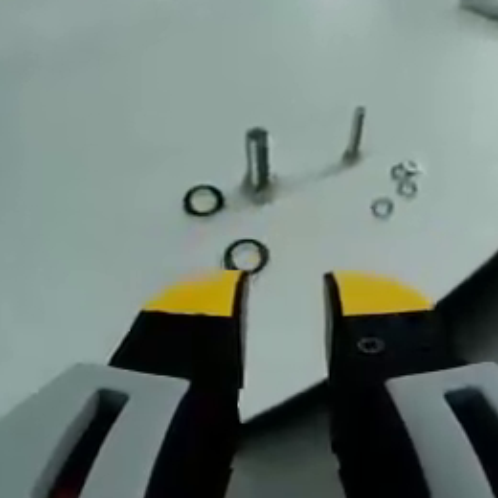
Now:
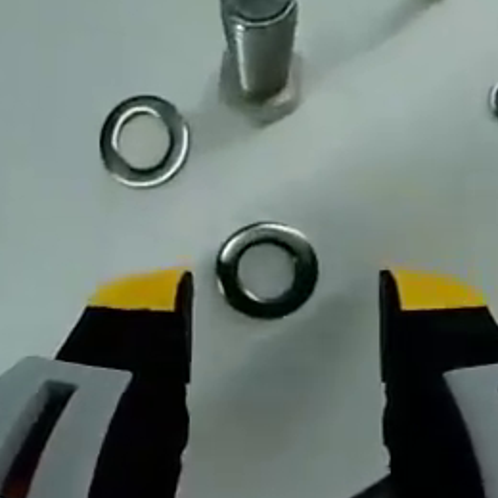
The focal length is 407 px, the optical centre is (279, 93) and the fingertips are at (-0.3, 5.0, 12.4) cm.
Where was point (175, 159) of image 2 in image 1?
[217, 211]
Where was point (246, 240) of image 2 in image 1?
[240, 244]
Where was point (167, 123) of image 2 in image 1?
[216, 197]
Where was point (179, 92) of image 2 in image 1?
[222, 186]
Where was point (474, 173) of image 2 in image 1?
[357, 237]
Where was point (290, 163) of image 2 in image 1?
[266, 220]
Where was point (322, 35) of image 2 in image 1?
[290, 175]
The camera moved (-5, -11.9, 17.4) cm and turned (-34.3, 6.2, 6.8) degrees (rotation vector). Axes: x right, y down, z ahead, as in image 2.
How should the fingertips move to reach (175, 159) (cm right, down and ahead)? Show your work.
Match in image 1: (217, 211)
Lens distortion: small
With the camera's turn undone = (217, 211) rotated by (34.3, -6.2, -6.8) degrees = (169, -30)
Disparity in y = -30 − 159 = -189 px
Pixels from centre = -30 − 93 = -123 px
Depth = (focal length × move down − pixels from centre × move ahead) / disparity = (407 × (-11.9) − (-123) × 17.4) / (-189) = (-4843.3 − (-2140.2)) / (-189) = -2703.1 / (-189) = 14.3 cm
Right of the camera ≈ -3.8 cm
Down from the camera ≈ 2.4 cm
From the fingertips = (right, down, depth) − fingertips = (-3.8, 2.4, 14.3) − (-0.3, 5.0, 12.4) = (-3.5, -2.6, 1.9) cm
Between the fingers? no
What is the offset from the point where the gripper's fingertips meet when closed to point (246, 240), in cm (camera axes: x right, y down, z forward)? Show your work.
Match in image 1: (240, 244)
Lens distortion: small
With the camera's turn undone = (240, 244) rotated by (34.3, -6.2, -6.8) degrees = (199, -1)
Disparity in y = -1 − 240 = -241 px
Pixels from centre = -1 − 93 = -94 px
Depth = (focal length × move down − pixels from centre × move ahead) / disparity = (407 × (-11.9) − (-94) × 17.4) / (-241) = (-4843.3 − (-1635.6)) / (-241) = -3207.7 / (-241) = 13.3 cm
Right of the camera ≈ -1.1 cm
Down from the camera ≈ 5.0 cm
From the fingertips = (right, down, depth) − fingertips = (-1.1, 5.0, 13.3) − (-0.3, 5.0, 12.4) = (-0.8, 0.0, 0.9) cm
Between the fingers? maybe
